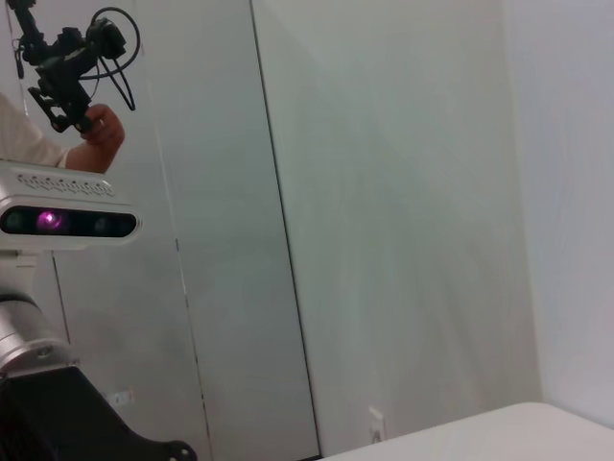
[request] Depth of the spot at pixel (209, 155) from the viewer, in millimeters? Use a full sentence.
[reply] From the viewpoint of this photo, the spot at pixel (209, 155) is 1631 mm away.
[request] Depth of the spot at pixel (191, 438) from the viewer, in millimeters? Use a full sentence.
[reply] From the viewpoint of this photo, the spot at pixel (191, 438) is 1626 mm away.
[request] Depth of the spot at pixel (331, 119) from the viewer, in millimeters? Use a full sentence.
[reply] From the viewpoint of this photo, the spot at pixel (331, 119) is 1371 mm away.
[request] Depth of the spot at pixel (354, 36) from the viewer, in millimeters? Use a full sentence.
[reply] From the viewpoint of this photo, the spot at pixel (354, 36) is 1229 mm away.
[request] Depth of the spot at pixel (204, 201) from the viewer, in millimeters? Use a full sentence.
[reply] From the viewpoint of this photo, the spot at pixel (204, 201) is 1625 mm away.
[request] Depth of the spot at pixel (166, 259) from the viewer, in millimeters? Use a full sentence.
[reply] From the viewpoint of this photo, the spot at pixel (166, 259) is 1588 mm away.
